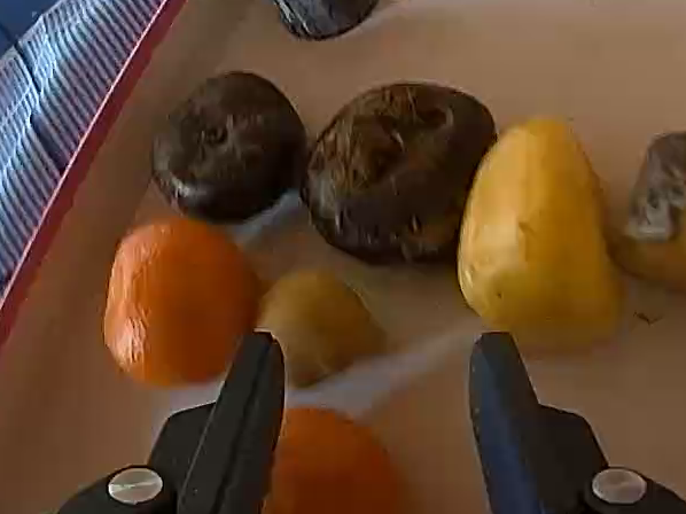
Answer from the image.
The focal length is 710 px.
Question: If this image were shown on a transparent display and viewed from its front, is the yellow pear-shaped fruit at [534, 234] to the right or left of the small yellowish-green fruit at [316, 320]?
(a) right
(b) left
Answer: (a)

Question: Is the horizontal gap from the yellow pear-shaped fruit at [534, 234] to the left edge bigger than half the image width?
(a) yes
(b) no
Answer: (a)

